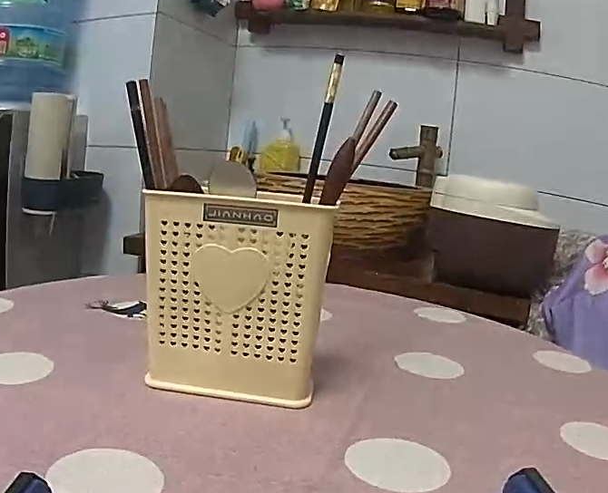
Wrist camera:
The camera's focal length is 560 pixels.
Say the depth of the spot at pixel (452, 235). 91.9 centimeters
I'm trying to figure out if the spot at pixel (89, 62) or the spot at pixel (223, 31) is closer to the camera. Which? the spot at pixel (89, 62)
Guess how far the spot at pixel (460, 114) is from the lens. 133.9 centimeters
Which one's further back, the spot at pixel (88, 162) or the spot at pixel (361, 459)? the spot at pixel (88, 162)
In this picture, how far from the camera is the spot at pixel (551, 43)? 124.4 centimeters
